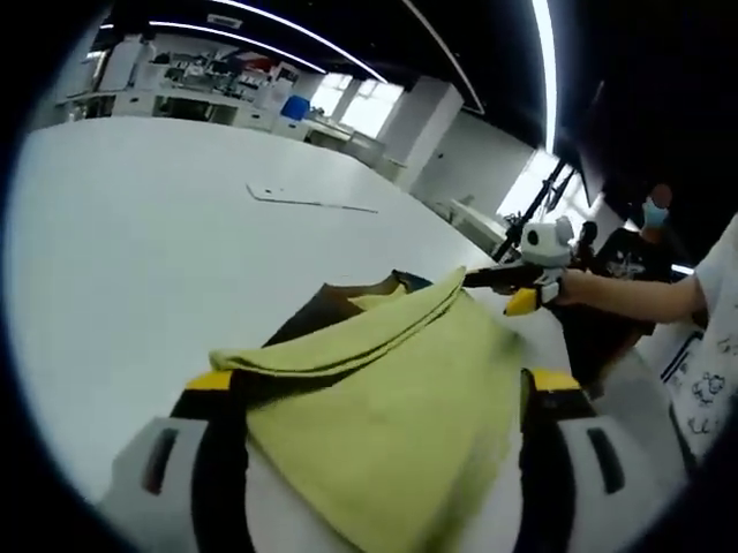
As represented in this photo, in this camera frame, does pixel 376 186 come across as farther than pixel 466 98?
No

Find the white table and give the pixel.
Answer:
[138,255]

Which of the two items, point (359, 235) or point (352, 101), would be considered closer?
point (359, 235)

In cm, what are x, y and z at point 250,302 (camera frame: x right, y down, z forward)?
(-10.3, 2.6, 17.3)

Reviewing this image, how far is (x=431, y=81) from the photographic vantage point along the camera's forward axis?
364.5 centimetres

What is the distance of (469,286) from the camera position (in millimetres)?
376

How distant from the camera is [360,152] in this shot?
2.54 meters

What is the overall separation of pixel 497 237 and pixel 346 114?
17.841 feet

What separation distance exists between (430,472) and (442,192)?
548.9 cm

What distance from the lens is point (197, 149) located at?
0.35m

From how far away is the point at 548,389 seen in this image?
2.92 inches

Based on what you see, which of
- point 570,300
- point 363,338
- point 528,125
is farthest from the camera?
point 528,125

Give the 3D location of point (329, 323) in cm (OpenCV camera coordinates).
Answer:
(-4.1, 4.2, 18.7)

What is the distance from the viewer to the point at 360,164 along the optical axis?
3.533ft

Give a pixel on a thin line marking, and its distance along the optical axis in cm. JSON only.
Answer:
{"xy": [313, 203], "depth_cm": 40.0}

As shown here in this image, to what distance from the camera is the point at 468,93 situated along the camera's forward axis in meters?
3.68

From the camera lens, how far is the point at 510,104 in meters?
3.27

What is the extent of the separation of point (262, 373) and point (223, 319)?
56mm

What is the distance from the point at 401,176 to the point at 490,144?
222.2cm
